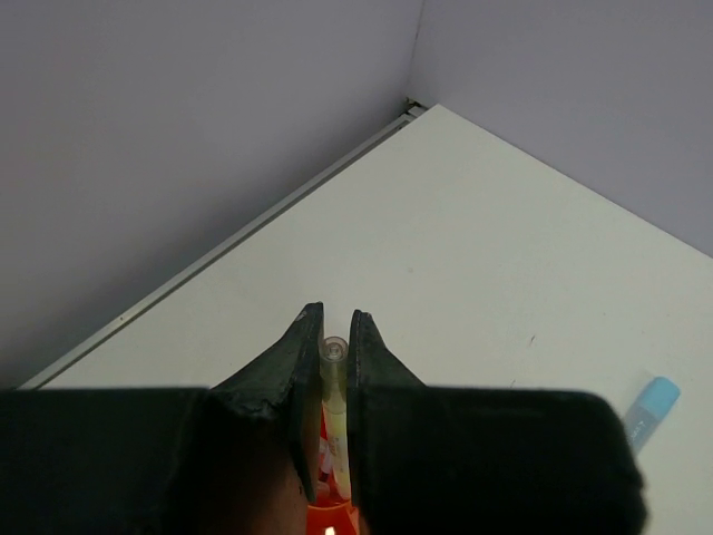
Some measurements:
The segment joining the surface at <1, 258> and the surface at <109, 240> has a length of 0.08 m.
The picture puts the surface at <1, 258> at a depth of 0.33 m.
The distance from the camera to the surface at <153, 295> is 0.44 m.
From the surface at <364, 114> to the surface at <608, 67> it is 0.30 m.
